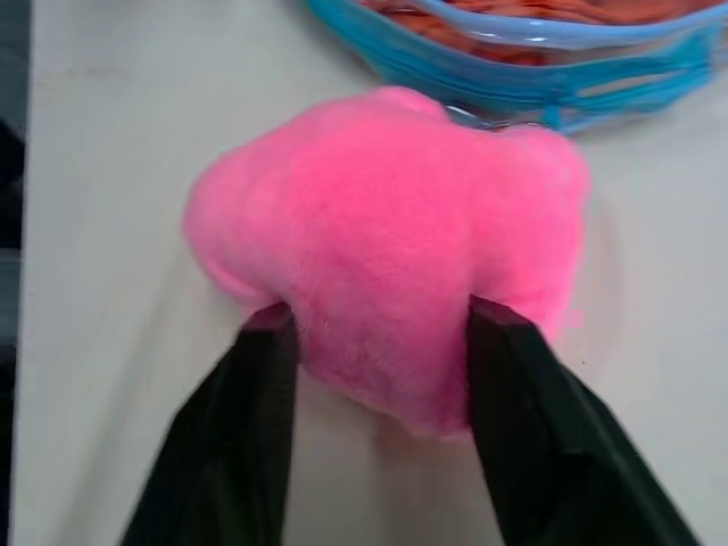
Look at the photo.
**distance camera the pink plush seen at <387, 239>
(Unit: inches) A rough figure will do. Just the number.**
3

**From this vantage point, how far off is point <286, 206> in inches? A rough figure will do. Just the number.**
3

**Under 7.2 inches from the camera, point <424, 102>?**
Yep

